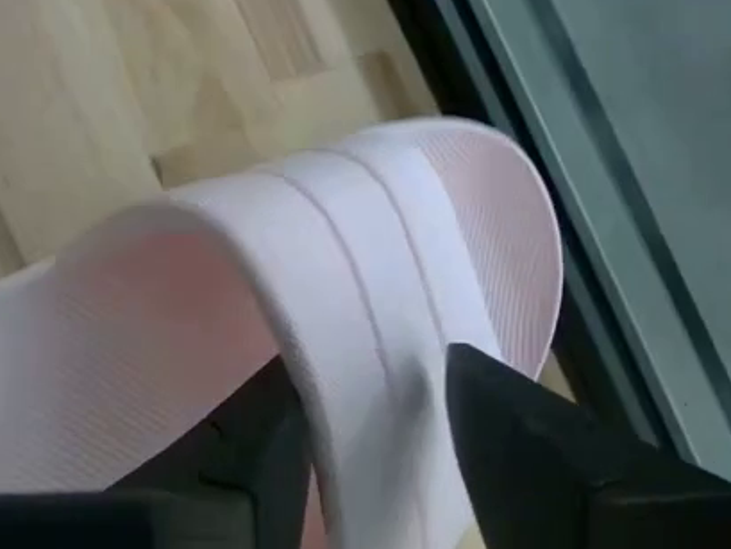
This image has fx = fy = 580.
How far are the surface at column 699, row 11 and the surface at column 442, row 301 from each other? 210.5 centimeters
Checking: how far is the surface at column 624, row 9 from my camera right now? 164.6 centimeters
Depth comparison between the surface at column 663, row 206 and the surface at column 167, row 68: which is farther? the surface at column 663, row 206
How distant is the surface at column 58, row 113 from the surface at column 167, row 68? 3.1 centimeters
Could you check if the surface at column 699, row 11 is closer to the camera than 300 centimeters? yes
